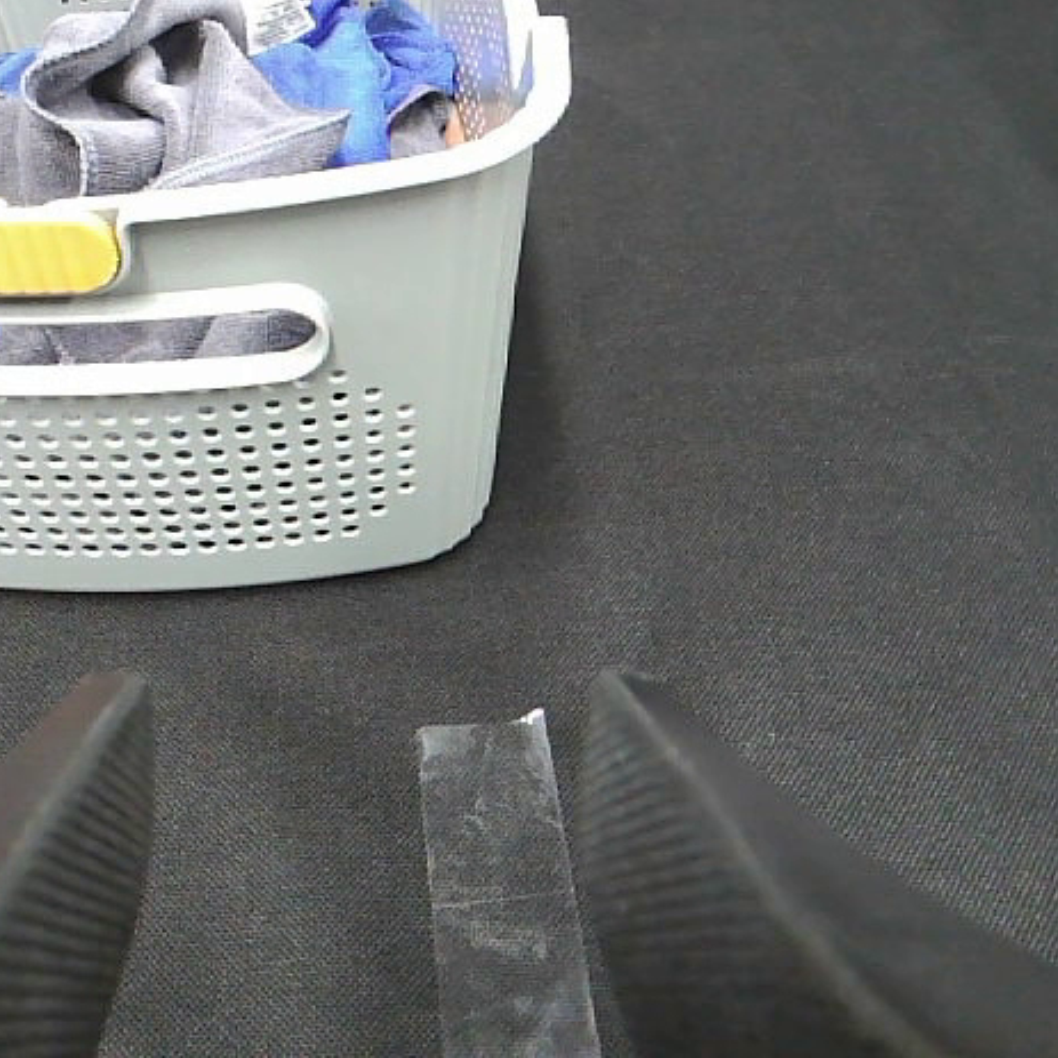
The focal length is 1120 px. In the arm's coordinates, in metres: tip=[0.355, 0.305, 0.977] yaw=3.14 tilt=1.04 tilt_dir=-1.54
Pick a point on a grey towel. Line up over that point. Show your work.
Grey towel: at (156, 103)
Going straight down, the gripper lands: below the image
Gap right in the image ≈ -0.077 m
Gap up in the image ≈ 0.297 m
Image right, in the arm's axes = (cos(yaw), sin(yaw)) = (cos(3.14), sin(3.14)) = (-1.000, 0.002)
Image up, in the arm's axes = (-sin(yaw), cos(yaw)) = (-0.002, -1.000)
Move = gap right × image right + gap up × image up = -0.077 × (-1.000, 0.002) + 0.297 × (-0.002, -1.000) = (0.076, -0.297) m
Goal = tip + move = (0.355, 0.305) + (0.076, -0.297) = (0.431, 0.008) m
Length of the move = √(0.076² + (-0.297)²) = 0.307 m
Lined up to begin with (within 0.02 m)? 0.307 ≥ 0.02, so no
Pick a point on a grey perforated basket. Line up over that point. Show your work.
Grey perforated basket: at (193, 451)
Going straight down, the gripper lands: below the image
Gap right in the image ≈ -0.061 m
Gap up in the image ≈ 0.175 m
Image right, in the arm's axes = (cos(yaw), sin(yaw)) = (cos(3.14), sin(3.14)) = (-1.000, 0.002)
Image up, in the arm's axes = (-sin(yaw), cos(yaw)) = (-0.002, -1.000)
Move = gap right × image right + gap up × image up = -0.061 × (-1.000, 0.002) + 0.175 × (-0.002, -1.000) = (0.061, -0.175) m
Goal = tip + move = (0.355, 0.305) + (0.061, -0.175) = (0.416, 0.130) m
Length of the move = √(0.061² + (-0.175)²) = 0.185 m
Lined up to begin with (within 0.02 m)? 0.185 ≥ 0.02, so no
